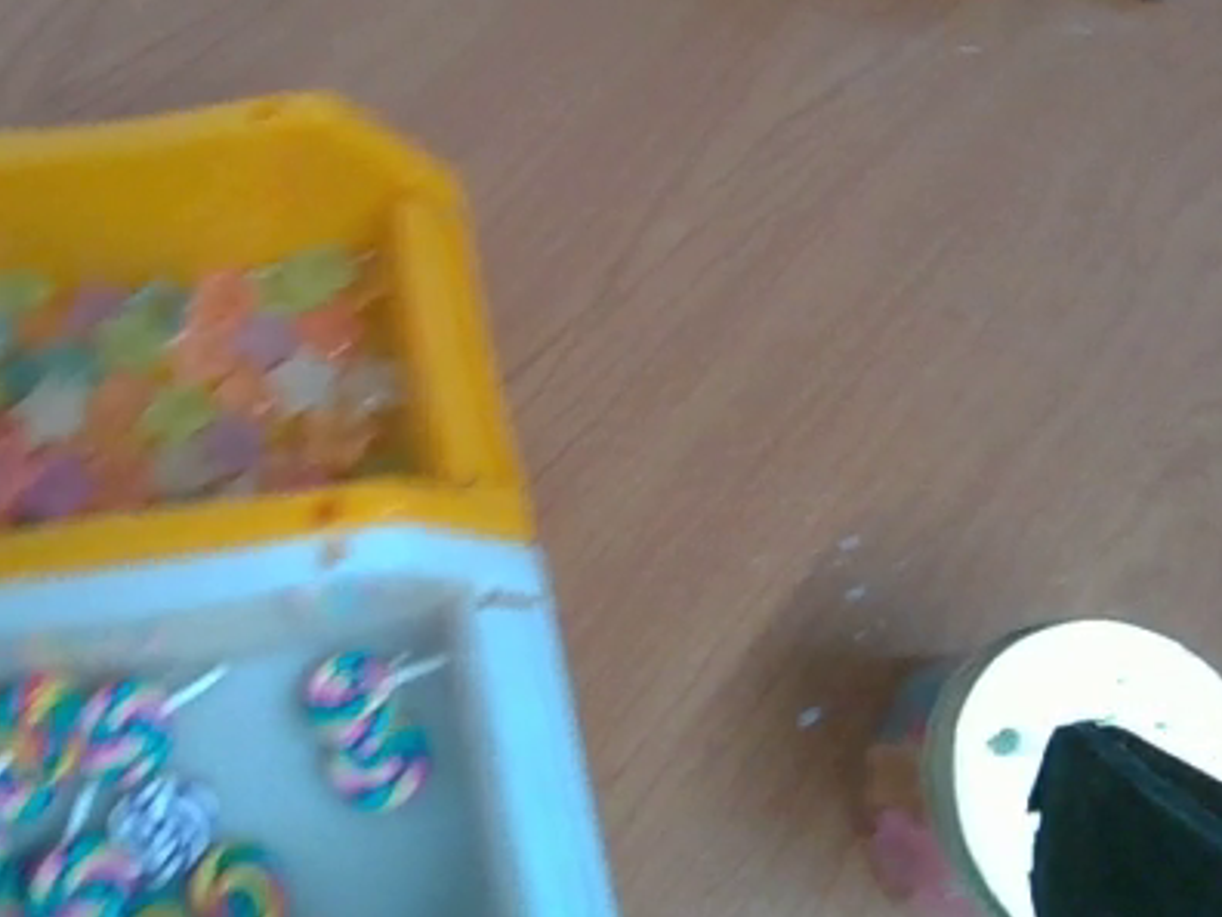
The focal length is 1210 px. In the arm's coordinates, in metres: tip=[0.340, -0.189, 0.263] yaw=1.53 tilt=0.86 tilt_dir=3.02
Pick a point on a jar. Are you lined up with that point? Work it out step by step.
Jar: pixel (958, 748)
Where the gripper would land if lowered vertically: (389, 874)
Offset right in the image ≈ 0.133 m
Offset up in the image ≈ 0.027 m
Image right, in the arm's axes = (cos(yaw), sin(yaw)) = (cos(1.53), sin(1.53)) = (0.041, 0.999)
Image up, in the arm's axes = (-sin(yaw), cos(yaw)) = (-0.999, 0.041)
Move = offset right * image right + offset up * image up = 0.133 * (0.041, 0.999) + 0.027 * (-0.999, 0.041) = (-0.022, 0.134) m
New position = tip + move = (0.340, -0.189) + (-0.022, 0.134) = (0.318, -0.055) m
Length of the move = sqrt((-0.022)^2 + 0.134^2) = 0.136 m
Lined up (within 0.02 m)? 0.136 >= 0.02, so no
